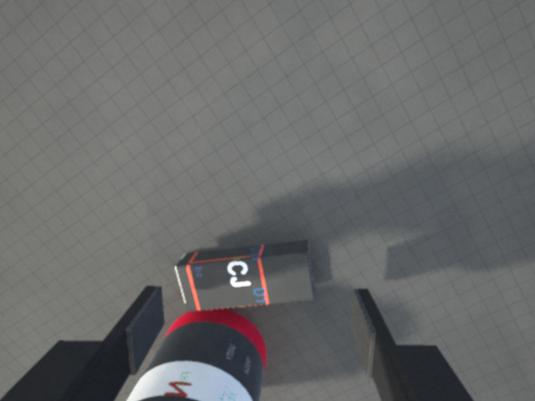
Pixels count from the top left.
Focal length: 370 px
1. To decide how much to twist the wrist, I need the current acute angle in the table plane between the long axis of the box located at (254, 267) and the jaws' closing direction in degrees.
10°
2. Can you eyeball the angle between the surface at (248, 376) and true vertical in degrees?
0°
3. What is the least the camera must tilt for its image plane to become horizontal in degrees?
18°
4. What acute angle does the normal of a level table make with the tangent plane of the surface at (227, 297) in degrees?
90°
